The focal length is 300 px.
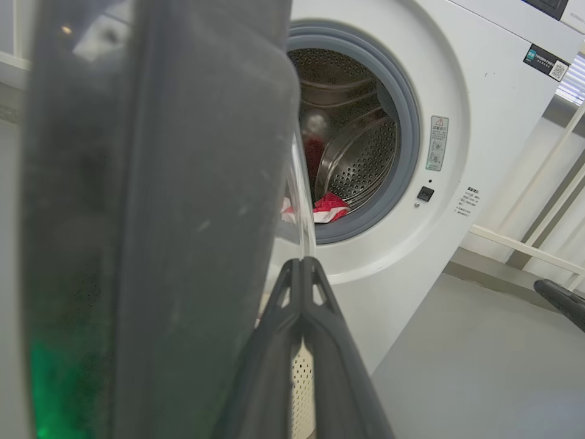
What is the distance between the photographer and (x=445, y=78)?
15.15 inches

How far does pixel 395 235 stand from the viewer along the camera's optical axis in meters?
0.496

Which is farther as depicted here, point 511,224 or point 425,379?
point 511,224

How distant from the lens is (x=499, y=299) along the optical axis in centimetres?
120.5

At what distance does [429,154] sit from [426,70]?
0.118 meters

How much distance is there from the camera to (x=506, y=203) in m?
1.267

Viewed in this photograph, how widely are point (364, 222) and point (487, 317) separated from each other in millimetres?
893

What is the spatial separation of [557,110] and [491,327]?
86.4 centimetres

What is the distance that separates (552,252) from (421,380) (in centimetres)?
108.9

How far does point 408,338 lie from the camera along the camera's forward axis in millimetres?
833

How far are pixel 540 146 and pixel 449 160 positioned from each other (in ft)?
3.554

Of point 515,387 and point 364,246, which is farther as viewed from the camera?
point 515,387

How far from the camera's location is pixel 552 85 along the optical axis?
1.218 ft

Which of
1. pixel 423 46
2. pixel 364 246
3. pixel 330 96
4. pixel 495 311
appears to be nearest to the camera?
pixel 423 46

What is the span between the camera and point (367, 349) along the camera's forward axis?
584mm

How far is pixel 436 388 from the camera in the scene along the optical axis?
70.6 cm

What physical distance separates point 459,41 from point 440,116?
0.311 ft

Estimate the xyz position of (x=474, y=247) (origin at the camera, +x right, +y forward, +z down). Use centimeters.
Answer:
(88.4, 141.5, 14.0)

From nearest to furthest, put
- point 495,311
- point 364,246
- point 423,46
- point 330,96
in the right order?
point 423,46 → point 364,246 → point 330,96 → point 495,311

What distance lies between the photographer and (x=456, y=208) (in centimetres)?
45.3

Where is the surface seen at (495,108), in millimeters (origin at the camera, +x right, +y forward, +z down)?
(277, 388, -151)

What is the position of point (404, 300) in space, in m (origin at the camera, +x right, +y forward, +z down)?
(0.199, 0.530, 0.146)
